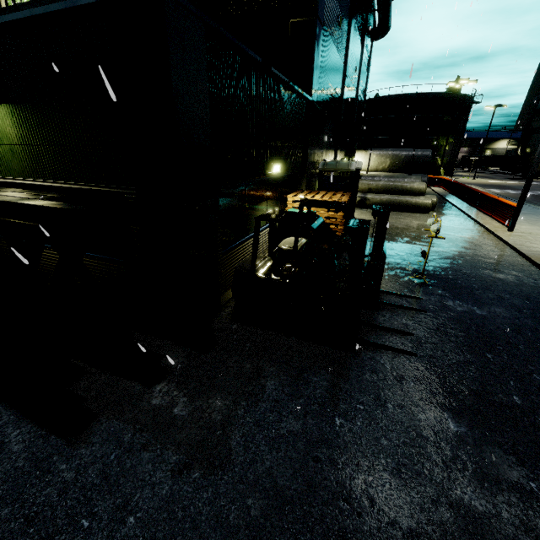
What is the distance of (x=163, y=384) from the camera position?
4109 millimetres

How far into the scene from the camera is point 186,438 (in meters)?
3.35

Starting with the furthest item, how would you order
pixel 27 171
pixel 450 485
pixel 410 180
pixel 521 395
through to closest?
pixel 410 180 > pixel 27 171 > pixel 521 395 > pixel 450 485

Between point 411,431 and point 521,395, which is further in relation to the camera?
point 521,395

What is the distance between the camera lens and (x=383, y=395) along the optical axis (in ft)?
13.1

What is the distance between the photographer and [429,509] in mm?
2727

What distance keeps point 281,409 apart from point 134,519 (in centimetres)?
192

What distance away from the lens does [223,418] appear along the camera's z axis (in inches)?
142

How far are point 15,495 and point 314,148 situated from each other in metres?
13.5

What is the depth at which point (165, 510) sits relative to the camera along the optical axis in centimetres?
267

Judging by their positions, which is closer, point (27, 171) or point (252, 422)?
point (252, 422)

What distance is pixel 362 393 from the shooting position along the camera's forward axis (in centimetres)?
403

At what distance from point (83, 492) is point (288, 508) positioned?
212cm

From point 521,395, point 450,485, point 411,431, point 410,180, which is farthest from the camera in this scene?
point 410,180

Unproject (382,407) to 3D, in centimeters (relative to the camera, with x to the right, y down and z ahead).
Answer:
(159, 194, 381)

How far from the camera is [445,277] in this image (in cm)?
797

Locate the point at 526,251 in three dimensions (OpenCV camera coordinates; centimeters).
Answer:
(939, -70, 990)

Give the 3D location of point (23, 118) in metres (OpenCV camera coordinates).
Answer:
(-4.75, -2.91, 5.19)

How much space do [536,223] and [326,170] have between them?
1190 centimetres

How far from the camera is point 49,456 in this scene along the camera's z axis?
3.12 meters

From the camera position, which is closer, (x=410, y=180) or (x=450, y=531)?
(x=450, y=531)

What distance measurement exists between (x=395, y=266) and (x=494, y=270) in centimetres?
307

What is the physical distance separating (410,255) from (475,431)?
7.09m
